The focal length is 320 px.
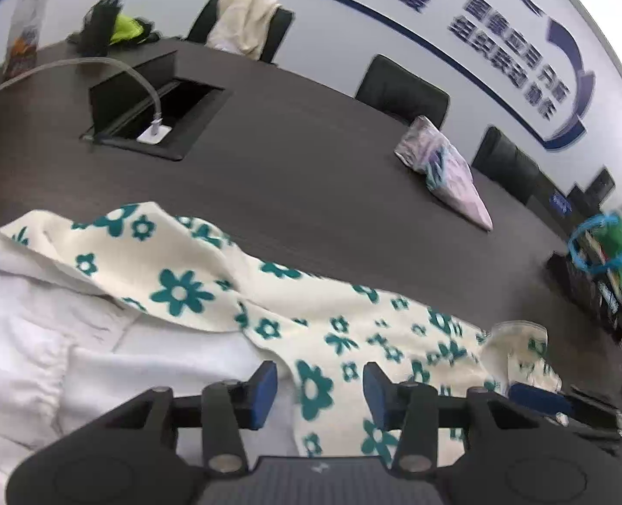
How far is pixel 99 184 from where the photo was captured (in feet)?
0.735

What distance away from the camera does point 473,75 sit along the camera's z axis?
2241 mm

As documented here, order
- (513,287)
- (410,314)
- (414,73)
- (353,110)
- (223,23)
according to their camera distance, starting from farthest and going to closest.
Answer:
(414,73) → (223,23) → (353,110) → (513,287) → (410,314)

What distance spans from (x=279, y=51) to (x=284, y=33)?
78.8cm

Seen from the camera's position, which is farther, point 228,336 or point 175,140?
point 175,140

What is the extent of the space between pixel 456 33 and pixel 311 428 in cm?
293.3

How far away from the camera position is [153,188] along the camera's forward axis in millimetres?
248

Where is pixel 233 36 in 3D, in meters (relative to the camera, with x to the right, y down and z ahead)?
(-0.399, -1.127, 1.346)

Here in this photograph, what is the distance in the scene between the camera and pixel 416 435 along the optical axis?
0.065 meters

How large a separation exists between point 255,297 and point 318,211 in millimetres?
161

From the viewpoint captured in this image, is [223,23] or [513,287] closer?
[513,287]

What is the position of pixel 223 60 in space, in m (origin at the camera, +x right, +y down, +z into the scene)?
(-0.224, -0.498, 0.695)

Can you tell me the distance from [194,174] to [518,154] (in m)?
1.860

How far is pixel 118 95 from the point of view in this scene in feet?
0.970

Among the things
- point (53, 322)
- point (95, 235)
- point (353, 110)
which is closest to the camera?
point (53, 322)

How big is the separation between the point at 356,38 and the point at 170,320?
2.648m

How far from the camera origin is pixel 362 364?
0.618ft

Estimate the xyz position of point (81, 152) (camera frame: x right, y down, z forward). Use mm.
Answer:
(-221, -105, 242)

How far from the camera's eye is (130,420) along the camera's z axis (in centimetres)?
7.0

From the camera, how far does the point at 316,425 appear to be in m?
0.152

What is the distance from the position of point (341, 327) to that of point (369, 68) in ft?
5.380

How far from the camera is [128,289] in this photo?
0.492 feet

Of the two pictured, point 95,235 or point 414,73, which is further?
point 414,73
